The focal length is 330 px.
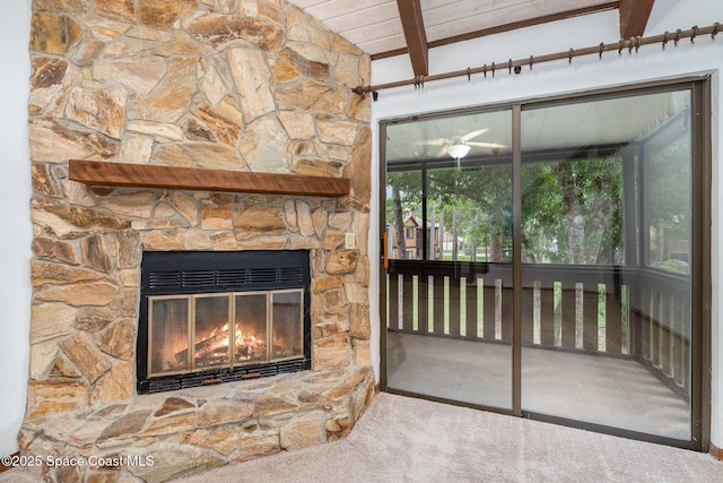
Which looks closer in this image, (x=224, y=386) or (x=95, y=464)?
(x=95, y=464)

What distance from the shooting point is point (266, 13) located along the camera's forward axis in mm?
2170

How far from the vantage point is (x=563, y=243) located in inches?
87.6

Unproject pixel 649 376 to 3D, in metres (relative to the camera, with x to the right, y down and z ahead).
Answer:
(1.85, 0.87, 2.11)

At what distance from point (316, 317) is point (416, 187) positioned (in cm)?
127

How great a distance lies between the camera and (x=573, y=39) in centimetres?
198

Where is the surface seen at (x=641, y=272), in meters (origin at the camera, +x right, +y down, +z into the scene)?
(1.78, 0.19, 2.08)

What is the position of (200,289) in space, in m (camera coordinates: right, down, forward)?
(-1.03, 0.30, 2.09)

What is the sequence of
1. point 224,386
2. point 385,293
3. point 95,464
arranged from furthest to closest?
1. point 385,293
2. point 224,386
3. point 95,464

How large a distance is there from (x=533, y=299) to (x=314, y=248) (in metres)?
1.59

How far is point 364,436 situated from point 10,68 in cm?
285

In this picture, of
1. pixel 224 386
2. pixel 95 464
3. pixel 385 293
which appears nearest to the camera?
pixel 95 464

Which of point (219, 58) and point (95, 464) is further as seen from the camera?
point (219, 58)

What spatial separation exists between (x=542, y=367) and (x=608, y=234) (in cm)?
100

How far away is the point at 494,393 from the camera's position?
2.32 meters

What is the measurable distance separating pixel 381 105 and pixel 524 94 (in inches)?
38.7

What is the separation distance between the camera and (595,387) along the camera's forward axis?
221 cm

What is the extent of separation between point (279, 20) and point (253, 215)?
1324 mm

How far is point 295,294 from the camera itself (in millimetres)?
2297

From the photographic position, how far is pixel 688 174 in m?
1.89

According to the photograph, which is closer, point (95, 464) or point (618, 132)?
point (95, 464)

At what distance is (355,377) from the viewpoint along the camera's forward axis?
7.36ft

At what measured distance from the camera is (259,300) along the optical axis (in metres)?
2.23
